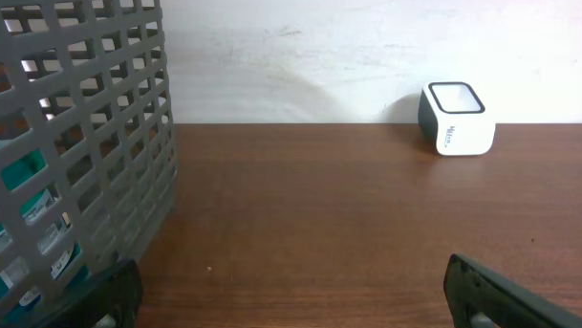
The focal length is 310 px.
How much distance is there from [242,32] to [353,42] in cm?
20.0

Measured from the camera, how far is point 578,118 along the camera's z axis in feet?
1.958

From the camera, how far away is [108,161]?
0.734 ft

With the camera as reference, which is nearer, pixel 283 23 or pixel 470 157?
pixel 470 157

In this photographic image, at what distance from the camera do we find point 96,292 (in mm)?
75

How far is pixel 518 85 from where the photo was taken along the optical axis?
0.572 metres

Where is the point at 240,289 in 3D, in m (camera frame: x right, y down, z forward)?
(-0.048, 0.120, 0.297)

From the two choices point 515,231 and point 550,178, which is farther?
point 550,178

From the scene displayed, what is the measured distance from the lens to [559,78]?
561 mm

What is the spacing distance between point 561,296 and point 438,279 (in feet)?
0.346

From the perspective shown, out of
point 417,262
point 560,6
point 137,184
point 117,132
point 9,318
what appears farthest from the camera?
point 560,6

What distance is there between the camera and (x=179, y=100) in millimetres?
634

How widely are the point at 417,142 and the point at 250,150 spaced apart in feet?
0.966

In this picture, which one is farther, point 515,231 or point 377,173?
point 377,173

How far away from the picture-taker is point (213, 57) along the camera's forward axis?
0.585 m

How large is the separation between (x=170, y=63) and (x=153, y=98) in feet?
1.139

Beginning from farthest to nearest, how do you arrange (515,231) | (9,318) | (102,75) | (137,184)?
(515,231)
(137,184)
(102,75)
(9,318)

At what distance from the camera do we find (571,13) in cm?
50.8

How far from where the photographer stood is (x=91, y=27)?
196mm

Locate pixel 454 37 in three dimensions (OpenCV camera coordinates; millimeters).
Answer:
(288, -222, 538)

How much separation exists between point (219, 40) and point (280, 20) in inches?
4.66

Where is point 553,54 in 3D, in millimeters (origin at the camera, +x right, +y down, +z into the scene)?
(469, -196, 541)

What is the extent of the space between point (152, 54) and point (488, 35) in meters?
0.547
